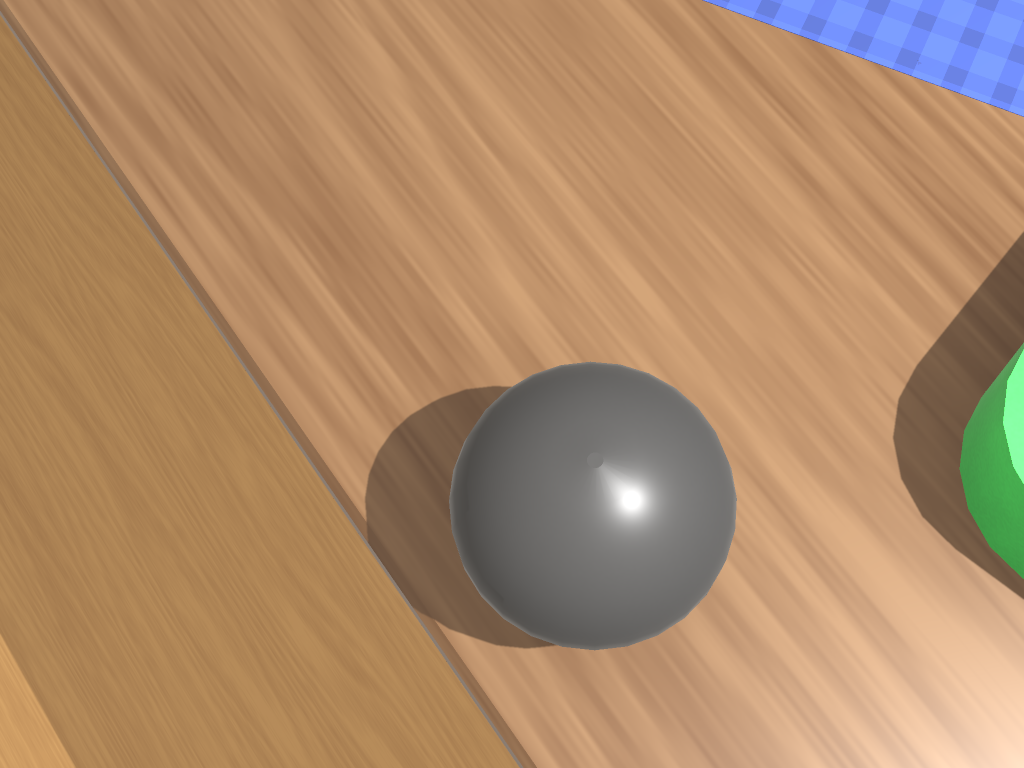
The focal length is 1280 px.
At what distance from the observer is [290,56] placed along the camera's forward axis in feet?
0.96

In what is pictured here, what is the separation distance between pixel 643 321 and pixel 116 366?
31.55 inches

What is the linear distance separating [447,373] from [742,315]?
6.2 centimetres

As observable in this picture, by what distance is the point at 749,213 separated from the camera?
274 millimetres

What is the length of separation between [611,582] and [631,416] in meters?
0.03

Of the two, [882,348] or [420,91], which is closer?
[882,348]

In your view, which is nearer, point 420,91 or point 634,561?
point 634,561

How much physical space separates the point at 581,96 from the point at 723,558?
119 mm

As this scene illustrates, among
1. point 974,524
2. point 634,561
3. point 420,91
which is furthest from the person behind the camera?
point 420,91

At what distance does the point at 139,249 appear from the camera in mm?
1031

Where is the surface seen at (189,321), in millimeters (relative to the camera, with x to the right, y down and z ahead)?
(-253, -49, 1006)

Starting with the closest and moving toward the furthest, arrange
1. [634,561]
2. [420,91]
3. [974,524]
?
[634,561] < [974,524] < [420,91]

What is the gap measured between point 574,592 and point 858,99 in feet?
0.46

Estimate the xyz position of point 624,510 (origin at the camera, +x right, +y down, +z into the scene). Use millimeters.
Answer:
(18, 20, 201)

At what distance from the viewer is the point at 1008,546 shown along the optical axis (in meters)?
0.24

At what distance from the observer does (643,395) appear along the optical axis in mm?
212

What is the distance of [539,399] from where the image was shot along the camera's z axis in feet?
0.70

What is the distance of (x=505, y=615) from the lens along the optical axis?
8.57 inches

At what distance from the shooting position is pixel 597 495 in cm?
20.1

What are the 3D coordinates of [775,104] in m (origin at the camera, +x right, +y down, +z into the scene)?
(0.058, -0.062, 0.284)

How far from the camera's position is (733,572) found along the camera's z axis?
246 millimetres

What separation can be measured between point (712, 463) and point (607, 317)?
0.205 feet

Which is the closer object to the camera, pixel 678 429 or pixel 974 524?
pixel 678 429
